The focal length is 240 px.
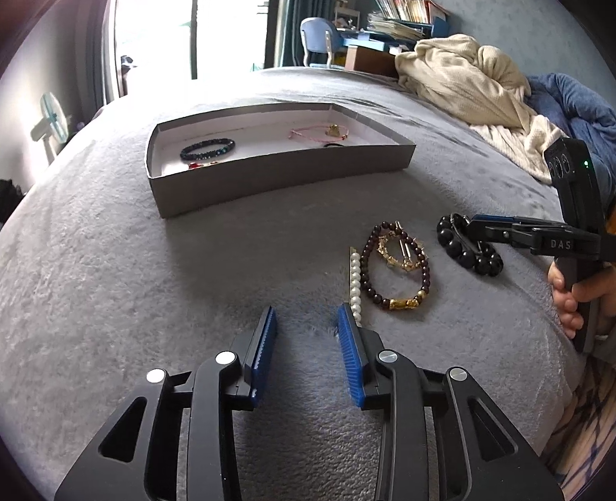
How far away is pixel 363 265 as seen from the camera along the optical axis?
0.493 feet

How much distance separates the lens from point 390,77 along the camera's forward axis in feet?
3.344

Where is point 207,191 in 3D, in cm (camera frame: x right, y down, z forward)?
(-7.7, -4.6, 16.8)

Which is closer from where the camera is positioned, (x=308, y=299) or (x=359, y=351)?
(x=359, y=351)

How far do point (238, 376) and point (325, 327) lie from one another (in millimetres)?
58

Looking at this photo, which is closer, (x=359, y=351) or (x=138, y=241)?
(x=359, y=351)

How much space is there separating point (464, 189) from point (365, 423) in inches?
12.31

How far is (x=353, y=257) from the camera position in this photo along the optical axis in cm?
15.2

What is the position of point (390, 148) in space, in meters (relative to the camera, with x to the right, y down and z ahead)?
(0.092, -0.114, 0.236)

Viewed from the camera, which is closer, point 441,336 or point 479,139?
point 441,336

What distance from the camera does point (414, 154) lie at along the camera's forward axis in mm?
321

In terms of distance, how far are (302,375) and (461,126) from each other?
106.9 centimetres

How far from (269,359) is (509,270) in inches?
9.00

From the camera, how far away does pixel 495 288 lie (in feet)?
0.473

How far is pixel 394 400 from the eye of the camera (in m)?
0.056

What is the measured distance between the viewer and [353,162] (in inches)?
8.90

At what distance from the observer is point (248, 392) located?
0.063 m

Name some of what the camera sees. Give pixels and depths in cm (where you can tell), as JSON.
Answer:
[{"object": "pearl clip", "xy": [355, 285], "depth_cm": 13.5}, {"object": "dark bead bracelet", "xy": [207, 148]}, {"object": "cream blanket", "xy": [463, 76]}, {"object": "big black bead bracelet", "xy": [469, 250]}, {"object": "grey box", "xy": [269, 177], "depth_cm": 19.0}, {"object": "pink cord bracelet", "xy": [320, 133]}]
